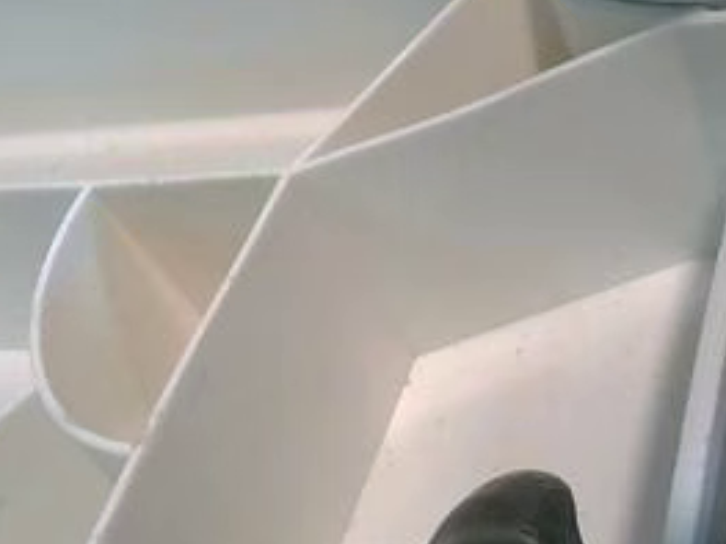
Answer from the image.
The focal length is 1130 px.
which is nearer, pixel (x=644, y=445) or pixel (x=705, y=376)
pixel (x=705, y=376)
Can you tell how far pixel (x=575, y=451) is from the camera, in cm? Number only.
13.7
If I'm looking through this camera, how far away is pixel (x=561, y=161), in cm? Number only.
14.3
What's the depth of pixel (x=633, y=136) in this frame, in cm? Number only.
13.8
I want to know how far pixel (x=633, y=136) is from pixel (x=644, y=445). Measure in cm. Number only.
3.9
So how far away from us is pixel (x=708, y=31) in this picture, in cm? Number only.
12.6
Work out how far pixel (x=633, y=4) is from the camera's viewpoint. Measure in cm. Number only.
14.0
